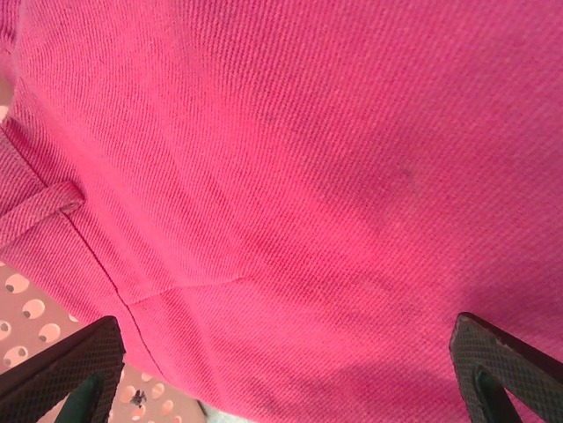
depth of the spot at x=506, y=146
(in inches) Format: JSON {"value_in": 3}
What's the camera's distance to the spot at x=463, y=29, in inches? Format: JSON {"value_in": 3}
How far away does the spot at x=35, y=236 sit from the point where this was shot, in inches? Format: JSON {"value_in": 7}
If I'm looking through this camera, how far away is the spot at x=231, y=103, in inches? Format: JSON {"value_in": 4}
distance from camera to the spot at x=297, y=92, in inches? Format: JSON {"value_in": 4}
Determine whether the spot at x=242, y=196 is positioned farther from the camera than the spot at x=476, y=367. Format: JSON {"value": true}
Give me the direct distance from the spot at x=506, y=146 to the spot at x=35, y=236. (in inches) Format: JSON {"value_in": 8}
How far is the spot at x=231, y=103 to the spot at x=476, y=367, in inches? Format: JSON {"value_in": 4}
